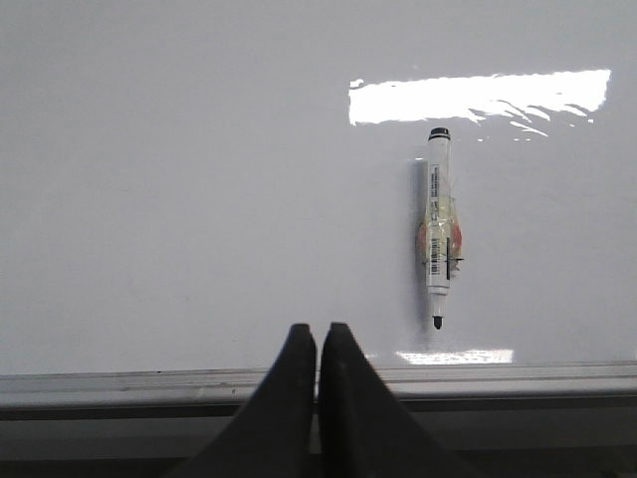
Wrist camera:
Question: Compute the depth of point column 212, row 157 in camera coordinates. Answer in a sentence.
Answer: Point column 212, row 157 appears at a camera distance of 36.4cm.

Question: Point column 86, row 172 is how far from the camera? Answer in a sentence.
Answer: Point column 86, row 172 is at a depth of 35.6cm.

Question: Find the distance between point column 545, row 374 and the camera. Answer in a sentence.
Answer: The range from the camera to point column 545, row 374 is 32.1cm.

Question: Where along the depth axis is point column 429, row 249, counting from the camera? Answer in a sentence.
Answer: The camera is separated from point column 429, row 249 by 32.5cm.

Question: Given 5cm, is point column 378, row 429 nearer the camera than that?
Answer: No.

